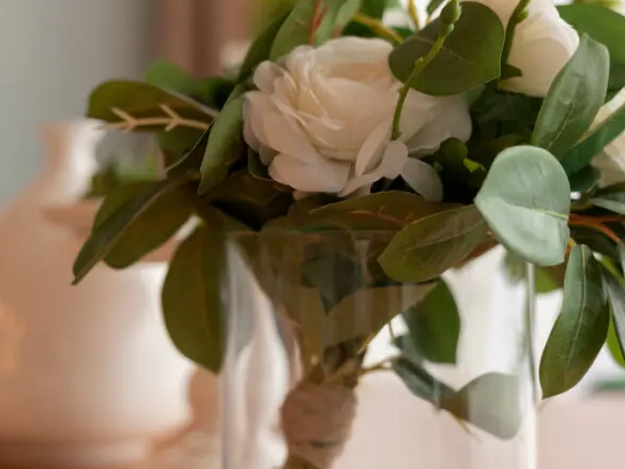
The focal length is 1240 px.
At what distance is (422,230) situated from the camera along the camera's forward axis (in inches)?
20.4

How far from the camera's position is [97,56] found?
376 centimetres

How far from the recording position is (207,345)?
723 millimetres

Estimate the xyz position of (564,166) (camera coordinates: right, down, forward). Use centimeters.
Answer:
(12, -3, 58)

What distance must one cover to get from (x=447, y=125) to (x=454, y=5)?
0.06m

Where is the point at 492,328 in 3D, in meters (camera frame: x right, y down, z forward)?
(0.09, 0.05, 0.63)

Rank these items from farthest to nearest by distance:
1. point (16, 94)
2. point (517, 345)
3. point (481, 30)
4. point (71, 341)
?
1. point (16, 94)
2. point (71, 341)
3. point (517, 345)
4. point (481, 30)

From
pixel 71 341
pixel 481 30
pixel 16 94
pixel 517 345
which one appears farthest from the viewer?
pixel 16 94

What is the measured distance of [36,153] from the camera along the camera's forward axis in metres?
3.67

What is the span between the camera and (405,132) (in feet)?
1.83

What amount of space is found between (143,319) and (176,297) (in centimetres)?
26

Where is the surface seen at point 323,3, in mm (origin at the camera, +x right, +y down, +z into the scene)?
(5, -112, 598)

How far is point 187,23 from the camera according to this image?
3.56 m

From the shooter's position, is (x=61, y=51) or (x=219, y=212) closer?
(x=219, y=212)

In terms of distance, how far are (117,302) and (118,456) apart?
0.13 meters

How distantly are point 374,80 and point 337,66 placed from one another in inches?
0.7

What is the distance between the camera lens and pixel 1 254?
978 millimetres

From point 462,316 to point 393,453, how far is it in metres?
0.08

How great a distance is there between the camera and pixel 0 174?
365cm

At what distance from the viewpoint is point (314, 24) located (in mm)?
601

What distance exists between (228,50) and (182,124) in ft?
2.55

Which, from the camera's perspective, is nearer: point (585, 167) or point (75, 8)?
point (585, 167)
